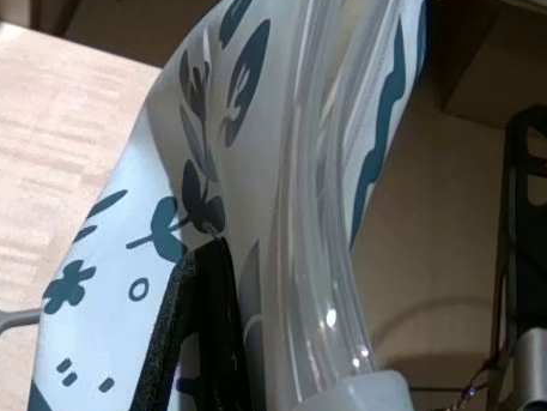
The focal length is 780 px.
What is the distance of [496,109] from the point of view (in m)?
1.695

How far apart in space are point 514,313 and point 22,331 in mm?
334

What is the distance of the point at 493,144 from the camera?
5.610ft

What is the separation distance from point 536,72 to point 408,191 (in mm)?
336

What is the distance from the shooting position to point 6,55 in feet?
1.357

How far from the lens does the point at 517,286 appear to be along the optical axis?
535 mm

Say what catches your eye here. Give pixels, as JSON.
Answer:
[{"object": "bag", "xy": [237, 92]}]

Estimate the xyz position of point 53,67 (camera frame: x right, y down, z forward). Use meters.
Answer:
(-0.118, -0.074, 0.416)

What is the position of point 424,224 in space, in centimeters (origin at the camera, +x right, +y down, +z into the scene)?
(27.7, 3.9, 151.6)

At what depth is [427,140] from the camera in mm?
1666

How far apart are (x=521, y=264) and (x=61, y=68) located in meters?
0.328

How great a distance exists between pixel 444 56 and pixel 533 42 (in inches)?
8.78

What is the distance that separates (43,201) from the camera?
1.170ft

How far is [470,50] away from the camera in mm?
1641

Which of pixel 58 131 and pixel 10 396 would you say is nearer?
pixel 10 396

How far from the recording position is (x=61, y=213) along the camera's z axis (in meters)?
0.354
